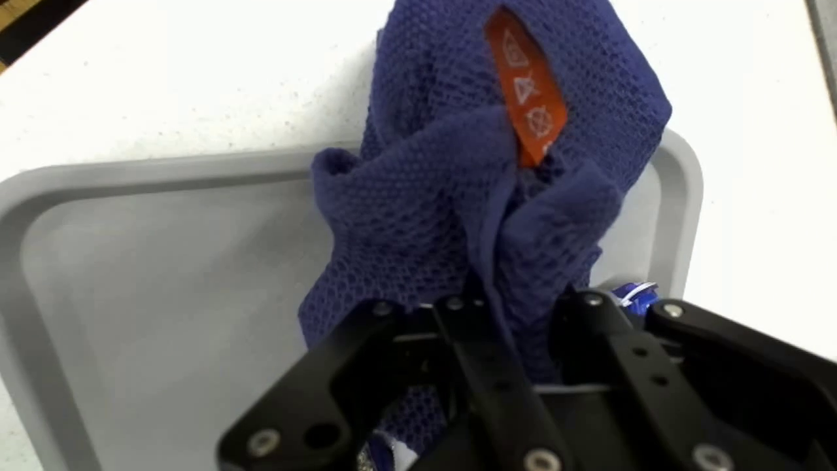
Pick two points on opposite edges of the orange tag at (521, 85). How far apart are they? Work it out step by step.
Physical span: about 1.6 cm
Edge pixels: (503, 91), (552, 78)
Apparent span = sqrt((552 - 503)^2 + (91 - 78)^2) = 51 px
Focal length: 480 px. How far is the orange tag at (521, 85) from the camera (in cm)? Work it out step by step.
Depth = focal length * physical span / apparent span = 480 * 1.6 / 51 = 15.1 cm
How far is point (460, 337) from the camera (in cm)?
10.5
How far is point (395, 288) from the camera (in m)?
0.153
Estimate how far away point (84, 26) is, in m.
0.216
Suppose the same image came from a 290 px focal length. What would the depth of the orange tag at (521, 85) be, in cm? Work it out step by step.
Depth = focal length * physical span / apparent span = 290 * 1.6 / 51 = 9.1 cm
